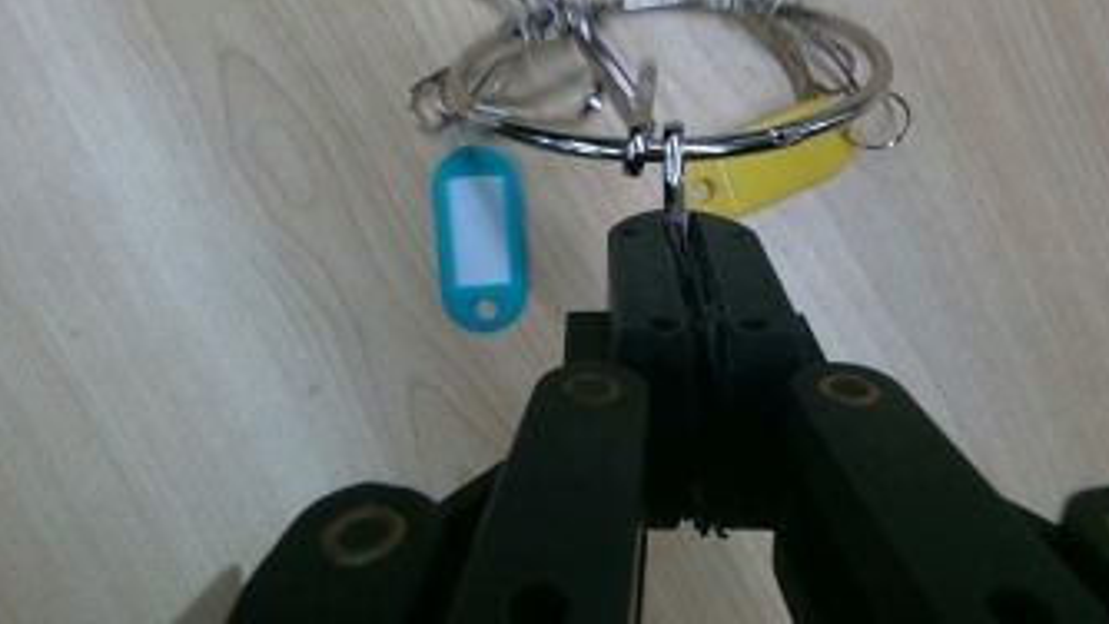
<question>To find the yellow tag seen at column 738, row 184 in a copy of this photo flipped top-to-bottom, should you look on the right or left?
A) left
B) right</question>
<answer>B</answer>
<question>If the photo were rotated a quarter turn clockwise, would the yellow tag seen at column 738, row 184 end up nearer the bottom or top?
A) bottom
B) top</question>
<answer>A</answer>
